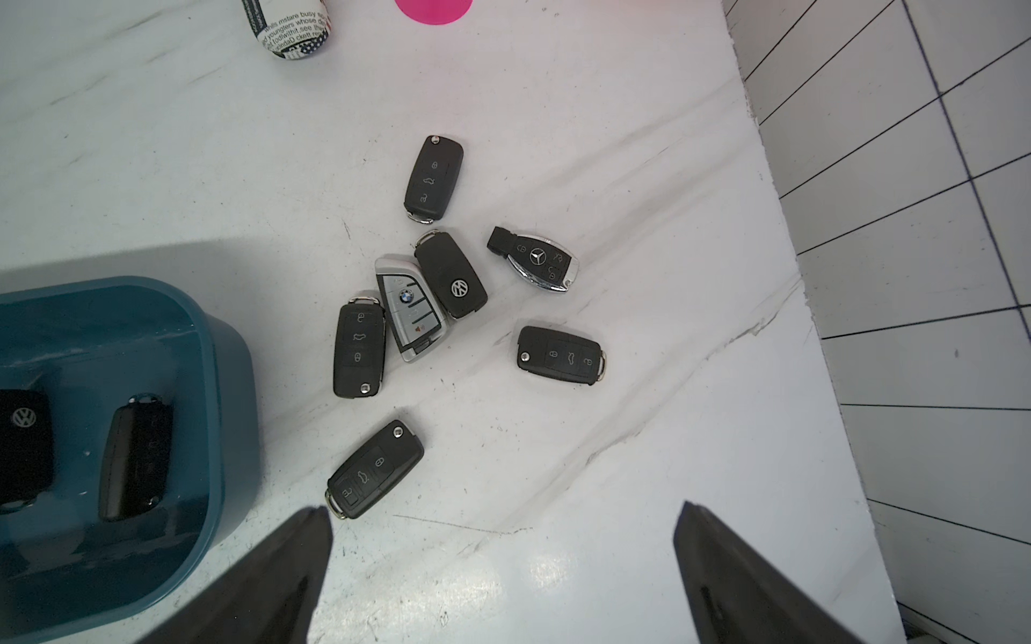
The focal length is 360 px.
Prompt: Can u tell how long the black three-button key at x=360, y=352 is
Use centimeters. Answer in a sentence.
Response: I make the black three-button key at x=360, y=352 about 6.7cm.

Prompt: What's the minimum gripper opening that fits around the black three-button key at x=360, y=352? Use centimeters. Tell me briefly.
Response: 3.4cm wide.

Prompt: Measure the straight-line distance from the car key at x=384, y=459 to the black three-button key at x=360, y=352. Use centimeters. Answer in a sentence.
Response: I'd say 7.1cm.

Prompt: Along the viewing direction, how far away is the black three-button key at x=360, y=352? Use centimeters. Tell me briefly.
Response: 25.5cm.

